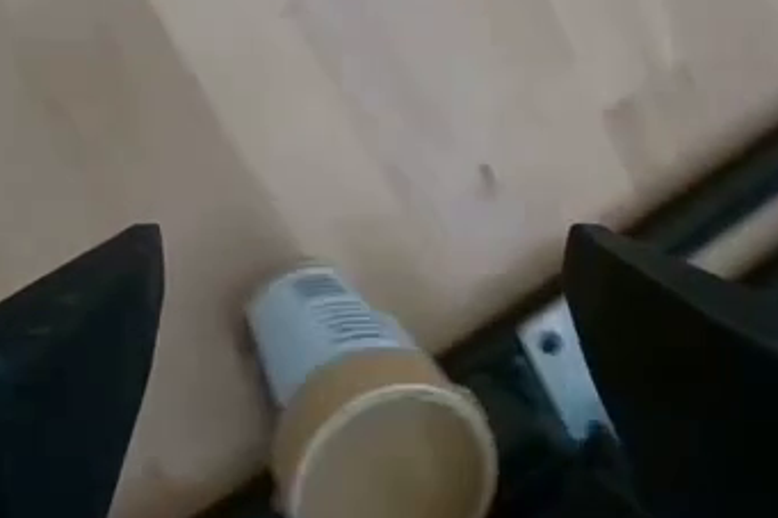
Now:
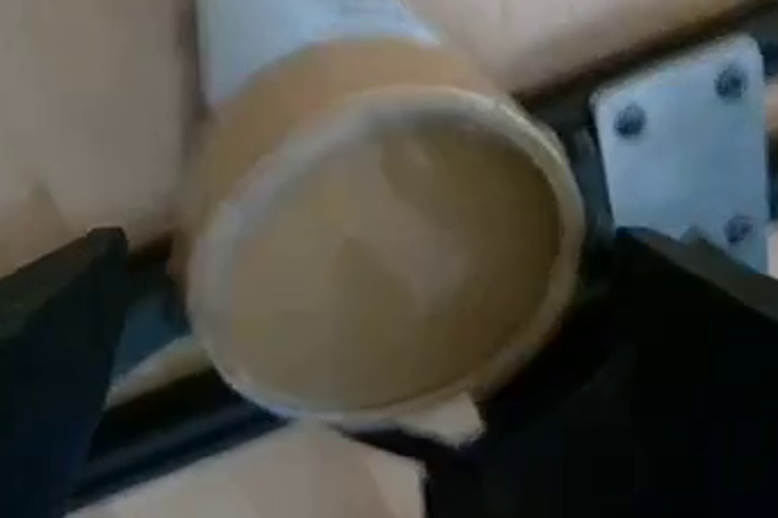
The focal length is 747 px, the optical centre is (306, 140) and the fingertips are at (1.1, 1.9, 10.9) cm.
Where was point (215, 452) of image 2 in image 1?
out of view
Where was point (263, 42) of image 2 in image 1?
[302, 357]
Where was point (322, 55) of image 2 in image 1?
[340, 370]
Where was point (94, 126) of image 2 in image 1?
[188, 410]
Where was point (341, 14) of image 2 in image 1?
[344, 336]
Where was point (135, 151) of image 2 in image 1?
[218, 422]
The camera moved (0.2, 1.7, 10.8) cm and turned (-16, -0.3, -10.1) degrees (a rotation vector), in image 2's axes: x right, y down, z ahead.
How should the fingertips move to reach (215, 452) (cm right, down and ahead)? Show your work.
In image 1: out of view, so can't triangulate
Depth ≈ 24.2 cm
Right of the camera = (x − centre x) × depth ÷ focal length = (215 − 306) × 24.2 ÷ 747 = -2.9 cm
Down from the camera = (y − centre y) × depth ÷ focal length = (452 − 140) × 24.2 ÷ 747 = 10.1 cm
Offset = (right, down, depth) − fingertips = (-2.9, 10.1, 24.2) − (1.1, 1.9, 10.9) = (-4.0, 8.2, 13.3) cm
Would the fingertips close on that exact spot? no
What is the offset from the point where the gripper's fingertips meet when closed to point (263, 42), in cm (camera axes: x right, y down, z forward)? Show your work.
In image 1: (302, 357)
Lens distortion: small
With the camera's turn undone = (302, 357) rotated by (16, 0.3, 10.1) degrees = (287, 140)
Disparity in y = 140 − 42 = 98 px
Pixels from centre = 140 − 140 = 0 px
Depth = (focal length × move down − pixels from centre × move ahead) ÷ disparity = (747 × 1.7 − 0 × 10.8) ÷ 98 = (1269.9 − 0) ÷ 98 = 1269.9 ÷ 98 = 13.0 cm
Right of the camera = (x − centre x) × depth ÷ focal length = (263 − 306) × 13.0 ÷ 747 = -0.7 cm
Down from the camera = (y − centre y) × depth ÷ focal length = (42 − 140) × 13.0 ÷ 747 = -1.7 cm
Offset = (right, down, depth) − fingertips = (-0.7, -1.7, 13.0) − (1.1, 1.9, 10.9) = (-1.8, -3.6, 2.1) cm
Would the fingertips close on that exact spot? no
